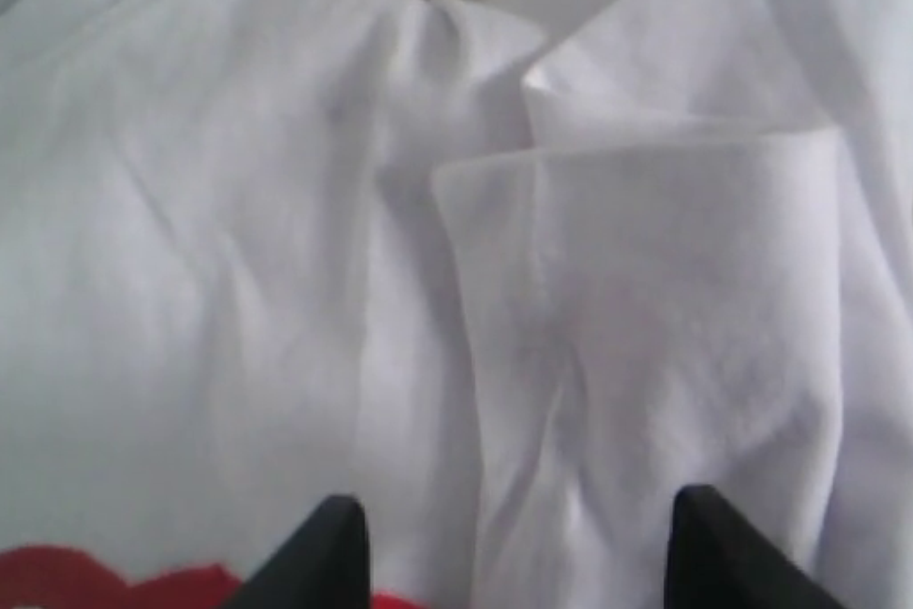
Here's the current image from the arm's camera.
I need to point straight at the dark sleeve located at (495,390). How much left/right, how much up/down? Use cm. I can't find the dark sleeve in this picture.
What is the full left/right, up/down, forward/back move of the jaws toward the folded sleeve located at (664,285)? Use cm. 2.6 cm to the right; 2.5 cm up; 4.0 cm forward.
